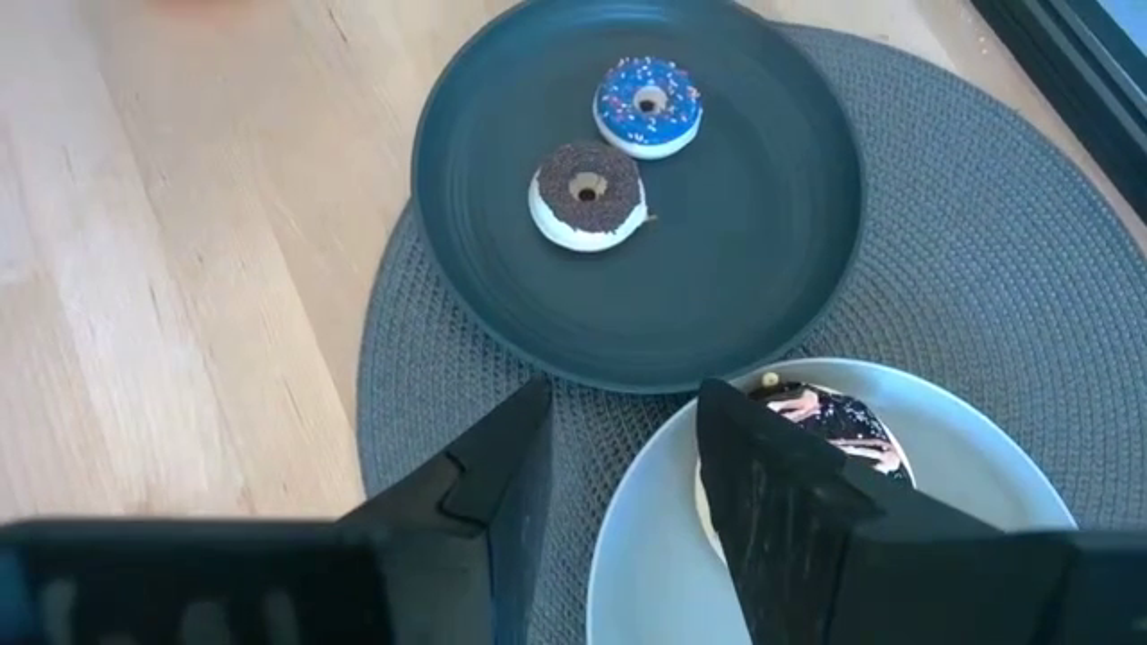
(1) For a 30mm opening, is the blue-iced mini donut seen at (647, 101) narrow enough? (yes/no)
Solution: No
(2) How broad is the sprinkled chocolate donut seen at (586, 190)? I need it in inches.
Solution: 2in or so.
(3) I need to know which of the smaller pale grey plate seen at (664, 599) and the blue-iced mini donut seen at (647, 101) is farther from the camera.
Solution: The more distant is the blue-iced mini donut.
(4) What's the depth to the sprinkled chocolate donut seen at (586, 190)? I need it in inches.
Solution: About 10in from the camera.
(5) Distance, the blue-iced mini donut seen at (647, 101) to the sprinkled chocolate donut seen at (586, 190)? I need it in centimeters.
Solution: I'd say 6cm.
